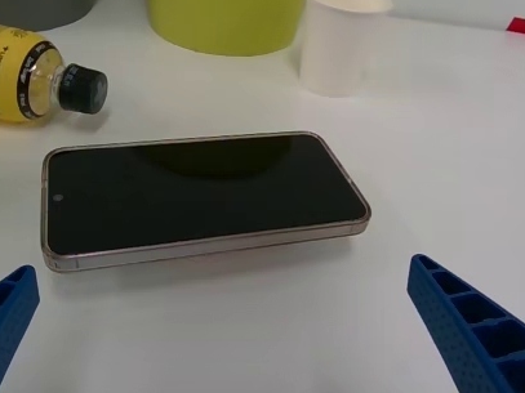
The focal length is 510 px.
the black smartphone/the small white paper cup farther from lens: The small white paper cup.
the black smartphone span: 163 mm.
